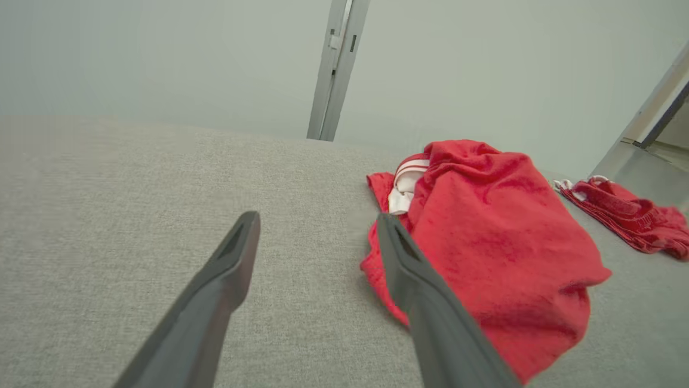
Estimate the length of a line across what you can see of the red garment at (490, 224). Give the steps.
Physical span ≈ 19.0 cm
Edges: (430, 144), (578, 340)
Span in the image = √((578 − 430)² + (340 − 144)²) = 246 px
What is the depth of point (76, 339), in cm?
15.8
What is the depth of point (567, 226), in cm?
19.6
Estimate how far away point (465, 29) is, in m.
0.668
